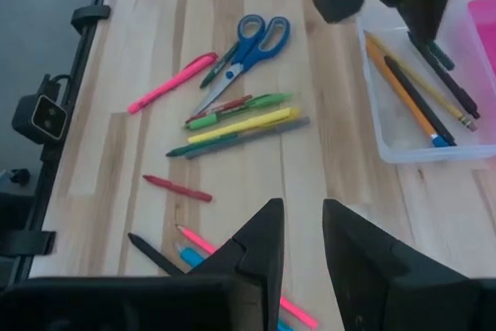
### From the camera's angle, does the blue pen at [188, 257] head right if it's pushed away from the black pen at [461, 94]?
No.

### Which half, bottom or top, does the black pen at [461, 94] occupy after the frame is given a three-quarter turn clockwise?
Top.

